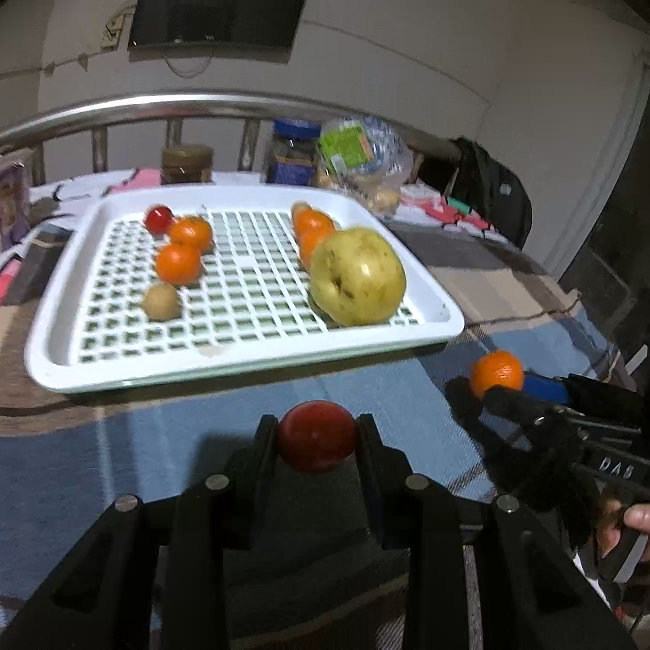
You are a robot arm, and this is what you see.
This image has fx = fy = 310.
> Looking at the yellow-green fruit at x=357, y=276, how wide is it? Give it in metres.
0.065 metres.
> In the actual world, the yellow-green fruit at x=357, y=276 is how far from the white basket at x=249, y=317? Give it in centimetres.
8.2 centimetres.
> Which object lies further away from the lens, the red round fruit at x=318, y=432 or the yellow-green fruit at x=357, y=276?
The yellow-green fruit.
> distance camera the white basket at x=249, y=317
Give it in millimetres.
213 millimetres.
